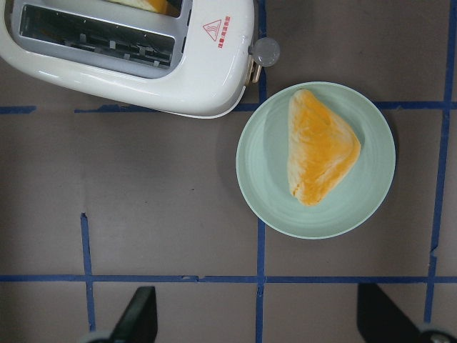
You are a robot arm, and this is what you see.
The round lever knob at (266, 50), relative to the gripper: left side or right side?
right
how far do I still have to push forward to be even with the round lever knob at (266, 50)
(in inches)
5.4 inches
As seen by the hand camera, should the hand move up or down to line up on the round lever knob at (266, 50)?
up
